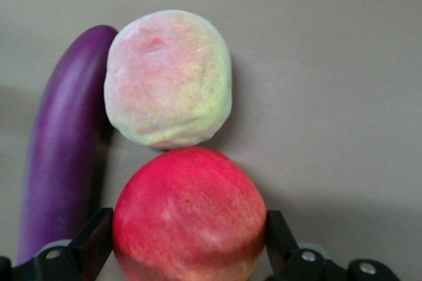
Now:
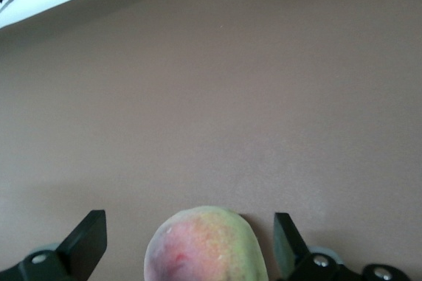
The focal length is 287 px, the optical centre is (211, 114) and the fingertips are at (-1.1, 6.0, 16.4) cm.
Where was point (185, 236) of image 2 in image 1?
[165, 24]
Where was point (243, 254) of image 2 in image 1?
[221, 58]
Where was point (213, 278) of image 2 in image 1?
[188, 65]
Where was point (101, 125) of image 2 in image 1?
out of view
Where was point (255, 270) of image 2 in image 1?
[228, 76]
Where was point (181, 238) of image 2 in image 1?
[159, 25]
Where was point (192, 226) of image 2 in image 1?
[175, 17]
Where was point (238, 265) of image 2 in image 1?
[215, 64]
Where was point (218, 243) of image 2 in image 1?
[200, 38]
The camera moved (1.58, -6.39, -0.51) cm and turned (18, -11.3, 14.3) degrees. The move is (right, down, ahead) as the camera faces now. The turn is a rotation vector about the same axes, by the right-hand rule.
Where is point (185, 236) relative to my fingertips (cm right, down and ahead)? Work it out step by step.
Same point in image 1: (165, 24)
Lens distortion: small
Without the rotation = (165, 24) rotated by (-18, 11.3, -14.3) degrees = (214, 123)
Shift in y = 123 - 236 = -113 px
Pixels from centre = 123 - 114 = 9 px
Depth = (focal length * move down - pixels from centre * move ahead) / shift = (287 * (-6.39) - 9 * (-0.51)) / (-113) = (-1833.93 - (-4.59)) / (-113) = -1829.34 / (-113) = 16.2 cm
Right of the camera = (x - centre x) * depth / focal length = (185 - 211) * 16.2 / 287 = -1.5 cm
Down from the camera = (y - centre y) * depth / focal length = (236 - 114) * 16.2 / 287 = 6.9 cm
From the fingertips = (right, down, depth) - fingertips = (-1.5, 6.9, 16.2) - (-1.1, 6.0, 16.4) = (-0.4, 0.9, -0.2) cm
Is that point where the fingertips would close? yes
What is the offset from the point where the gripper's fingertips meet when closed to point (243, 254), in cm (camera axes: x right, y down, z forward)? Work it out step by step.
Same point in image 1: (221, 58)
Lens distortion: small
Without the rotation = (221, 58) rotated by (-18, 11.3, -14.3) degrees = (275, 140)
Shift in y = 140 - 254 = -114 px
Pixels from centre = 140 - 114 = 26 px
Depth = (focal length * move down - pixels from centre * move ahead) / shift = (287 * (-6.39) - 26 * (-0.51)) / (-114) = (-1833.93 - (-13.26)) / (-114) = -1820.67 / (-114) = 16.0 cm
Right of the camera = (x - centre x) * depth / focal length = (243 - 211) * 16.0 / 287 = 1.8 cm
Down from the camera = (y - centre y) * depth / focal length = (254 - 114) * 16.0 / 287 = 7.8 cm
From the fingertips = (right, down, depth) - fingertips = (1.8, 7.8, 16.0) - (-1.1, 6.0, 16.4) = (2.9, 1.8, -0.4) cm
Is that point where the fingertips would close? no
